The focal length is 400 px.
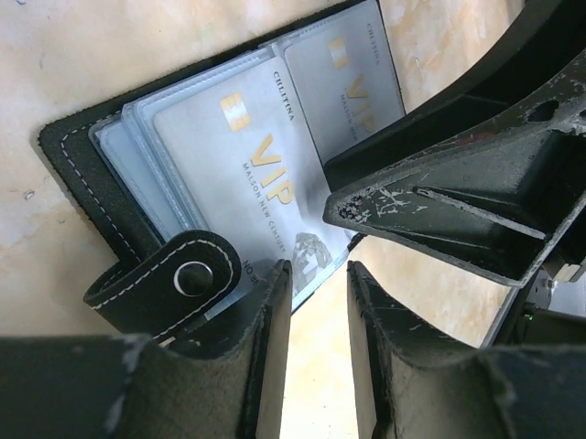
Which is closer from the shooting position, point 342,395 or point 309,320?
point 309,320

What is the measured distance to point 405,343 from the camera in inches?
2.87

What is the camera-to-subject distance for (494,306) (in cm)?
35.0

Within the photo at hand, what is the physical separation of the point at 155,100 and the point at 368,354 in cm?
9.0

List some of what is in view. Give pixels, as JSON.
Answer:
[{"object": "clear sleeve", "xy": [120, 151]}]

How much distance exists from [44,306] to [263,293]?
5.9cm

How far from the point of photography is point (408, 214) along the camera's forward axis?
144mm

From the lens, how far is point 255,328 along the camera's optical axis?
8.5cm

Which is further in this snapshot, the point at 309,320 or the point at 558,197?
the point at 309,320

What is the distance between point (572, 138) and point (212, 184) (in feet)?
0.38

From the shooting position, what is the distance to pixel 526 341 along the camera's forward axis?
35.6 cm

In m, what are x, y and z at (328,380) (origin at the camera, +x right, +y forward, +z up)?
(0.018, 0.194, -0.080)

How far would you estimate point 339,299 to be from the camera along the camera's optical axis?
0.638 feet

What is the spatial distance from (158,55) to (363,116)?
0.09m

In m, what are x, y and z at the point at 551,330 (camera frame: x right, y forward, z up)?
(0.240, 0.350, -0.103)

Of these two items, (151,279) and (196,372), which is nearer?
(196,372)

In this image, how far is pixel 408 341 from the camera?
74mm

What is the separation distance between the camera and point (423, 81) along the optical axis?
0.770ft
